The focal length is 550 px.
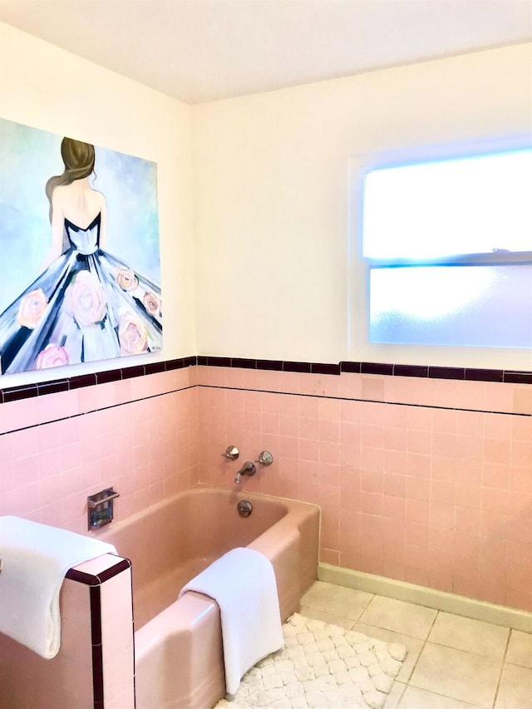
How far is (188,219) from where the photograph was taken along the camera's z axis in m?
2.81

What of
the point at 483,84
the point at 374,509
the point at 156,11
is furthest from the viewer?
the point at 374,509

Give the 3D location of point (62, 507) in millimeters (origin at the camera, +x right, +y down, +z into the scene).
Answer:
(-805, 606, 2197)

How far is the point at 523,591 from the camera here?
2.27 meters

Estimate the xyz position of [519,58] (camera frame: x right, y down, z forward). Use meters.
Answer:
(0.95, -1.11, 2.08)

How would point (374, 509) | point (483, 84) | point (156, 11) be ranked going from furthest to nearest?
1. point (374, 509)
2. point (483, 84)
3. point (156, 11)

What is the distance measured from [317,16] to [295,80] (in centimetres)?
57

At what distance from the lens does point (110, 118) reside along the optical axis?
2318mm

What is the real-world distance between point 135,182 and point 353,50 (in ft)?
3.45

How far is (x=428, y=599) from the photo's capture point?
2432mm

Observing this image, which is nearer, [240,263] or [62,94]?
[62,94]

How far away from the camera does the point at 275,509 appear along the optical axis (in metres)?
2.69

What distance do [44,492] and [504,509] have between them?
6.02ft

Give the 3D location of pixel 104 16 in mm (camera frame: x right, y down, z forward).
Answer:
(-540, -1130, 1853)

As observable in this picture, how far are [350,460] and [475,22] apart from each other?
1.79 metres

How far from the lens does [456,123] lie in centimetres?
221

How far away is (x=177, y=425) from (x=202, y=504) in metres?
0.43

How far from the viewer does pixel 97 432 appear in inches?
92.1

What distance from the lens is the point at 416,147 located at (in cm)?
230

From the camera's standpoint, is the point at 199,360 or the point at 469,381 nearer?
the point at 469,381

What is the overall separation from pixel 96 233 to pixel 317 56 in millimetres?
1127

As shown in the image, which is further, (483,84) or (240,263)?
(240,263)

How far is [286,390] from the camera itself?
105 inches
